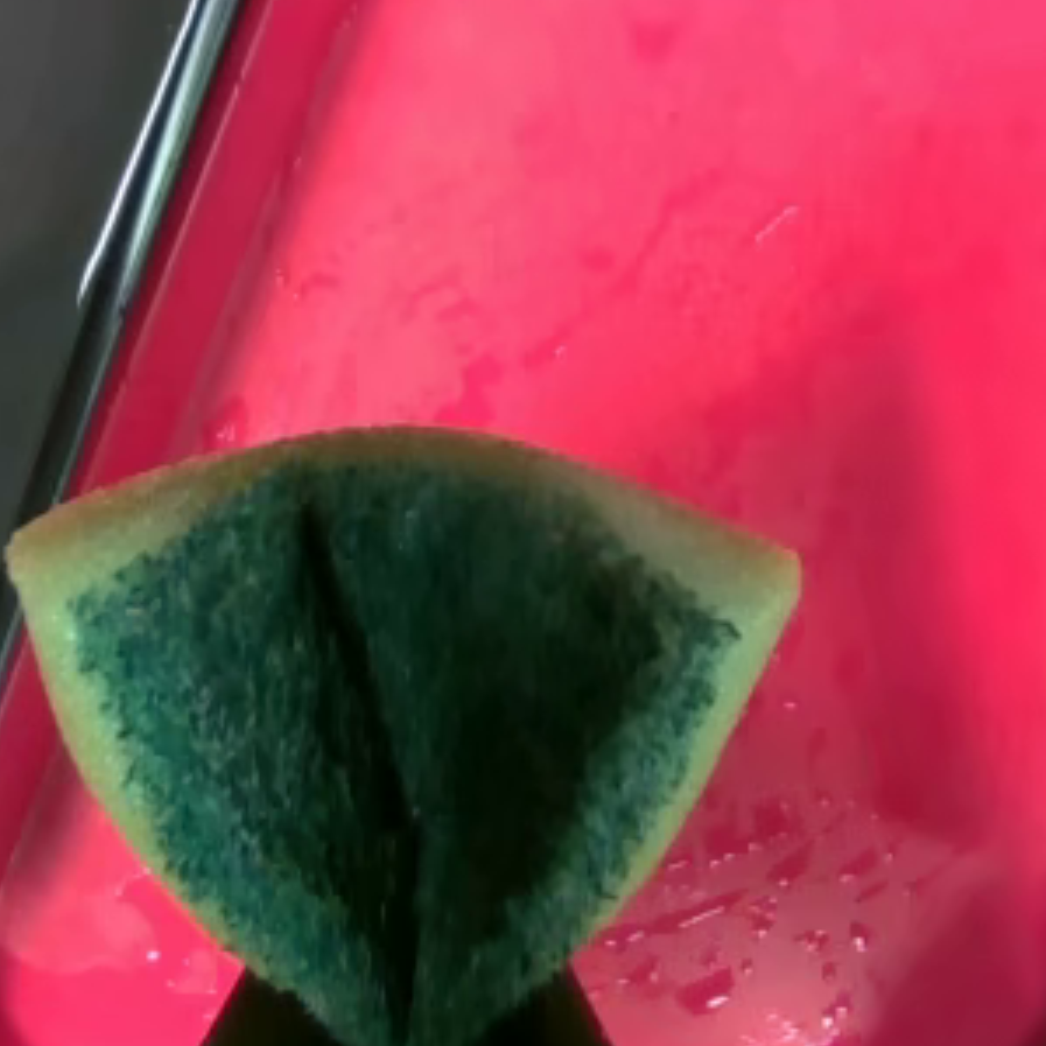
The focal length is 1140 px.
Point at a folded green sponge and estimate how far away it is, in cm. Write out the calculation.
Location: (397, 711)
Edges: (177, 893), (538, 451)
Size in the image = √((538 − 177)² + (893 − 451)²) = 571 px
Physical size ≈ 4.0 cm
Distance from the camera = focal length × physical size / size in the image = 1140 × 4.0 / 571 = 8.0 cm
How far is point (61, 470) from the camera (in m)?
0.183
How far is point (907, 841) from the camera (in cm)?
23.5
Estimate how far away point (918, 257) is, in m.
0.206
